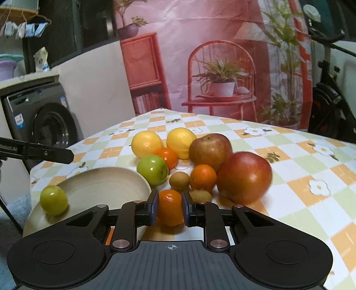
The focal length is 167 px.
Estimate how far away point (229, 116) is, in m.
0.932
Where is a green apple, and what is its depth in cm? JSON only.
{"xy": [152, 170], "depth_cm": 22.6}
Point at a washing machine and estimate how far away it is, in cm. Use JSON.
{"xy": [42, 120], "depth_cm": 85.1}
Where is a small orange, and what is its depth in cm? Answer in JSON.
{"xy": [169, 207], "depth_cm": 13.4}
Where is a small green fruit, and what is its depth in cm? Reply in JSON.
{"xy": [53, 199], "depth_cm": 18.6}
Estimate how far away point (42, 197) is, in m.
0.182
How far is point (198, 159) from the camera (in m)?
0.226
